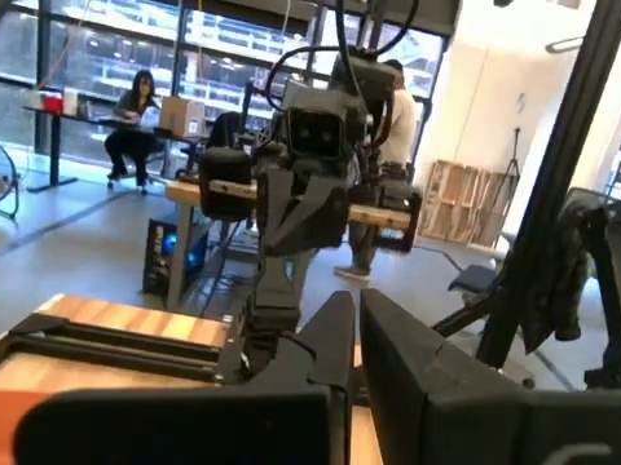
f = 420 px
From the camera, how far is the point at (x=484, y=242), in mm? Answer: 4837 mm.
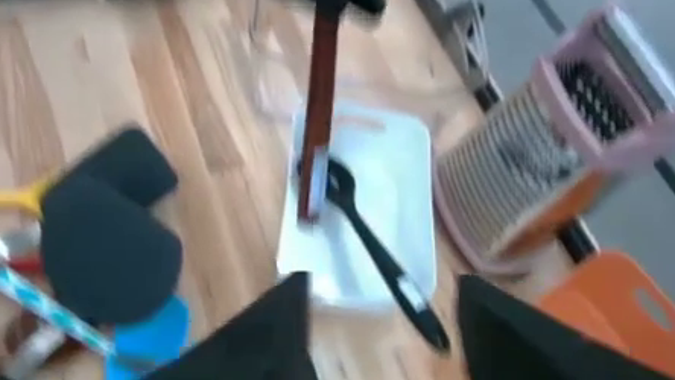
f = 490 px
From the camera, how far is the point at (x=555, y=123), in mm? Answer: 389 mm.
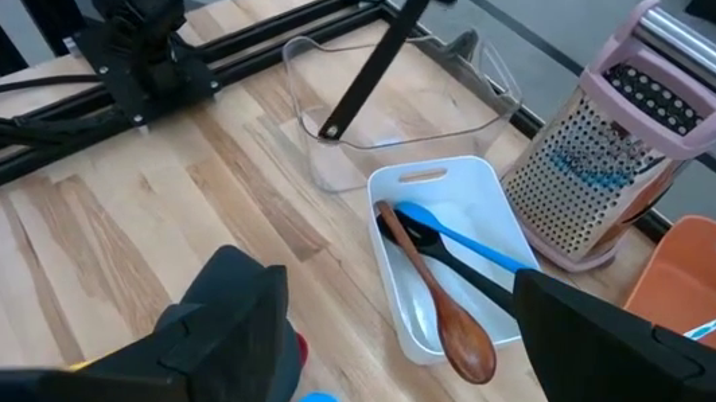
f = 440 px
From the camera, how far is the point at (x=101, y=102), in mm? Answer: 581 mm.
